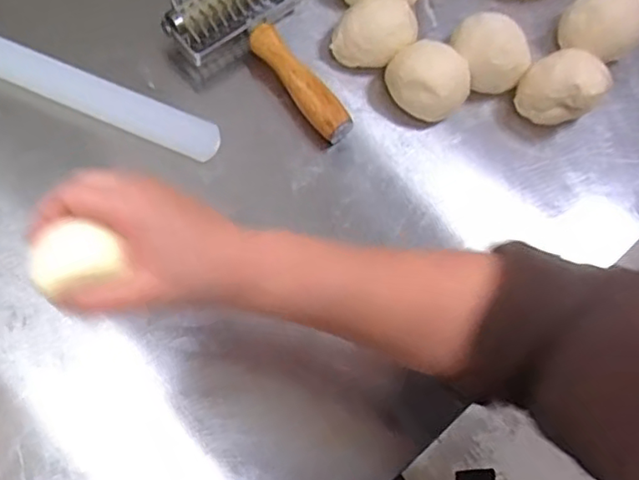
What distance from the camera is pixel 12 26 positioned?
0.551 m

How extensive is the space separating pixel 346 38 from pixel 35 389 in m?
0.387

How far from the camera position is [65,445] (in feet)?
1.355

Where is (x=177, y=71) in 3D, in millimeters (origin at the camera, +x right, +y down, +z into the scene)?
(-136, -154, 568)

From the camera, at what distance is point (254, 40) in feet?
1.757

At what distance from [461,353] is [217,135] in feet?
0.901

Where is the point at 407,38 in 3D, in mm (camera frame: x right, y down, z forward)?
(67, -165, 544)

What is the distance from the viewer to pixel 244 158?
53.7cm

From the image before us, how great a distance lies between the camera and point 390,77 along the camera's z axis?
21.62 inches

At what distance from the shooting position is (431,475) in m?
1.353

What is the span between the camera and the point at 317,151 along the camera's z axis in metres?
0.535

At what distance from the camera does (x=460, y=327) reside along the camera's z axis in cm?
34.7

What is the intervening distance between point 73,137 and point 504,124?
1.252ft

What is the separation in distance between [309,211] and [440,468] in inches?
40.07

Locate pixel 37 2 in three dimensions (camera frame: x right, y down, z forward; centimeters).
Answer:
(-27.0, -22.3, 56.3)

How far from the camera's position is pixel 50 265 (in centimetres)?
33.0

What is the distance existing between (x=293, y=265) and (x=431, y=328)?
0.085 meters
